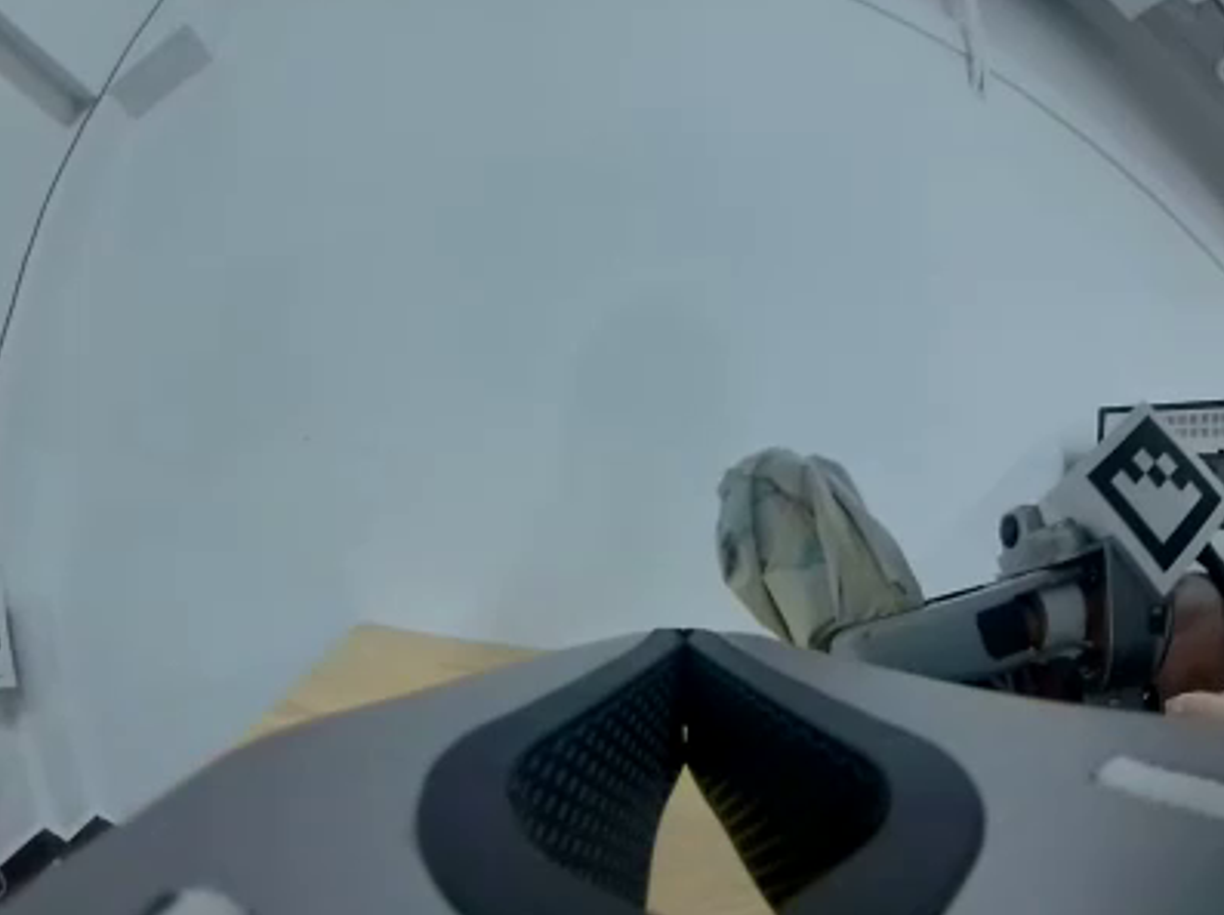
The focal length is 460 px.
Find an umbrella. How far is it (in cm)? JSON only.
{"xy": [812, 549], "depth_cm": 21.1}
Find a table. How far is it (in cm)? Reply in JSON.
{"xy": [359, 679], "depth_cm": 42.3}
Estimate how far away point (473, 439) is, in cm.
61.1
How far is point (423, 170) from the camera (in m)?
0.62
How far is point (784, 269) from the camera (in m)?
0.74
